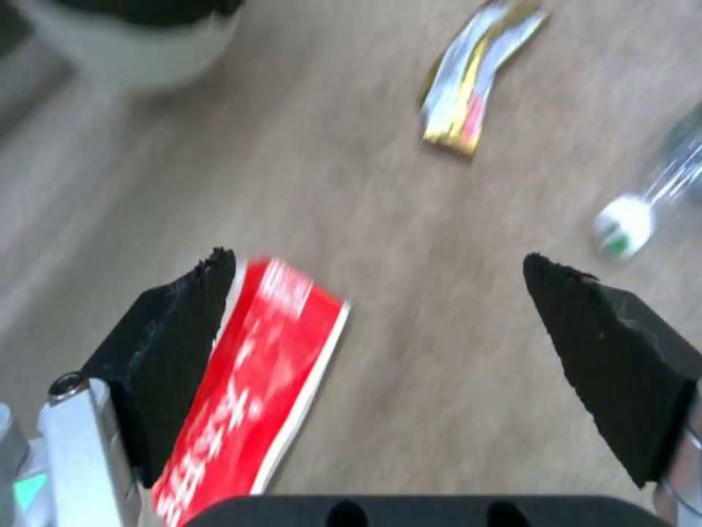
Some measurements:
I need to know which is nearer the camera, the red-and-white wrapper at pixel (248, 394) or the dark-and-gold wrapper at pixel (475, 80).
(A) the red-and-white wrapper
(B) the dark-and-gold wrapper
(A) the red-and-white wrapper

